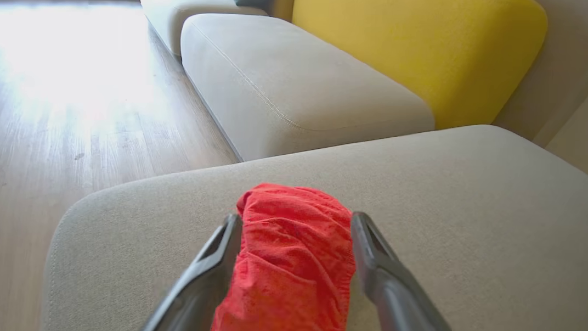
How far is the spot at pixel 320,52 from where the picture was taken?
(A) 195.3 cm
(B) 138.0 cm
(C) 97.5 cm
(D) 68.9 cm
C
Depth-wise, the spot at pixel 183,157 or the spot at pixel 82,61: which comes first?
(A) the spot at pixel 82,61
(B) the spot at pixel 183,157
B
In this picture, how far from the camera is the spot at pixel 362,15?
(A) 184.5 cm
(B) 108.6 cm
B
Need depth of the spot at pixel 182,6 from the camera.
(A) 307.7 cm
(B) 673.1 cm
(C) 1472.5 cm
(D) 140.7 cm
D
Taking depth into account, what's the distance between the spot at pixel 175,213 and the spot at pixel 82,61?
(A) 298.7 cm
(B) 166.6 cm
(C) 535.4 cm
B
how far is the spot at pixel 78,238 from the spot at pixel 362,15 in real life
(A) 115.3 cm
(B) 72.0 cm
A
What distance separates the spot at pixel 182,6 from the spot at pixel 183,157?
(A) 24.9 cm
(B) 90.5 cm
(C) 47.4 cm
B
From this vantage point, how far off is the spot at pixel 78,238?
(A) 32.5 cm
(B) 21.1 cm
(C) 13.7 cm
A
